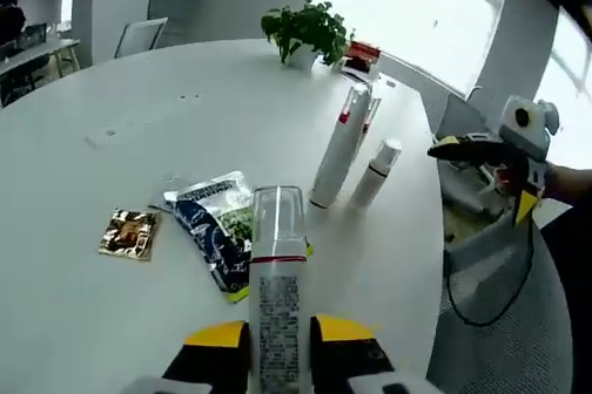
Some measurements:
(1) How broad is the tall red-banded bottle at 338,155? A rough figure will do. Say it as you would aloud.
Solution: Three centimetres.
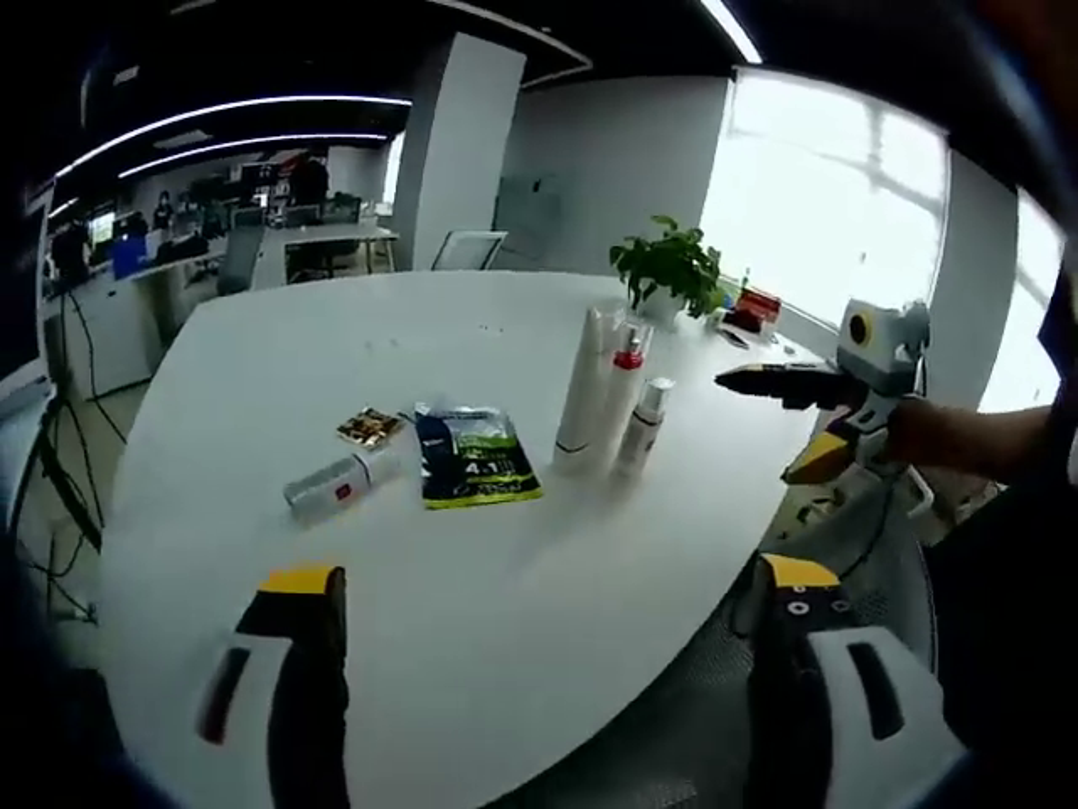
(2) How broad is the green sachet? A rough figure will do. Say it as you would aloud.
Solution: Eleven centimetres.
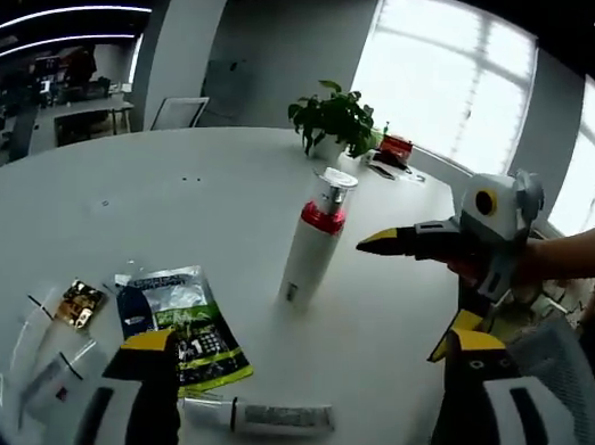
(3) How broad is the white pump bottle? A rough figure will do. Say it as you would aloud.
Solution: Four centimetres.
